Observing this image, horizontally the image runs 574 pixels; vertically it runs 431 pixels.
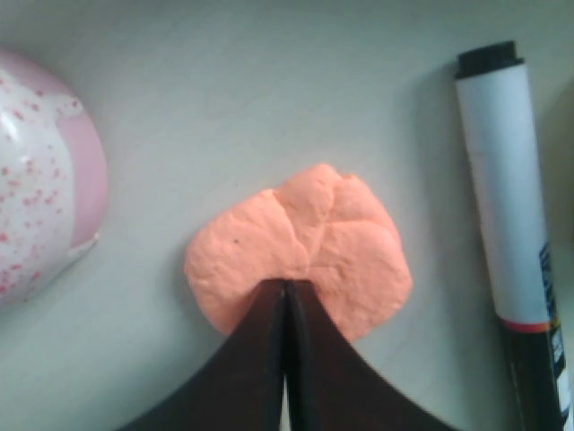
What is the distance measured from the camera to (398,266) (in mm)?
126

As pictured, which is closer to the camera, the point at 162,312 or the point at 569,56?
the point at 569,56

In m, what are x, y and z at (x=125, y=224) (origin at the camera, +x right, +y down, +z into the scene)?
(-0.049, 0.009, 0.135)

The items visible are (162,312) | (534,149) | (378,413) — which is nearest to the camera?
(378,413)

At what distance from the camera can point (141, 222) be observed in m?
0.135

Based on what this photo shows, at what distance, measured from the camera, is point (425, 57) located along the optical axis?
12.0cm

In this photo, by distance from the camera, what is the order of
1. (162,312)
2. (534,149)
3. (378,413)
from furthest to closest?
(162,312) → (534,149) → (378,413)

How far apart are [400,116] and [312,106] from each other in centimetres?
2.5

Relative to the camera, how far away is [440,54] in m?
0.120

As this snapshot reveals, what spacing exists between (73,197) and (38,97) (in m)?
0.026

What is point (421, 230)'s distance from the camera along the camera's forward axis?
0.132 metres

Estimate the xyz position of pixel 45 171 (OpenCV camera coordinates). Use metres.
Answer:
(-0.057, -0.006, 0.107)

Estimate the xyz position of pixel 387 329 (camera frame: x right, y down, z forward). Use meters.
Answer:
(0.033, 0.043, 0.141)

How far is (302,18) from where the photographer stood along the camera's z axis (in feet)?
0.390

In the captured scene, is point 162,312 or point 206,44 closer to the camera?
point 206,44

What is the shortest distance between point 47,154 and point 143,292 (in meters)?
0.053

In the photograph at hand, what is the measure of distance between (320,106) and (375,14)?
1.08 inches

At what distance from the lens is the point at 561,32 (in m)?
0.118

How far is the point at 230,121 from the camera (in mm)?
126

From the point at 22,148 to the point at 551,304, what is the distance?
0.466ft

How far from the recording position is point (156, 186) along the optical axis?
0.432 ft

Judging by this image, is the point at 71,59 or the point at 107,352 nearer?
the point at 71,59

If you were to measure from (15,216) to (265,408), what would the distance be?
0.076m
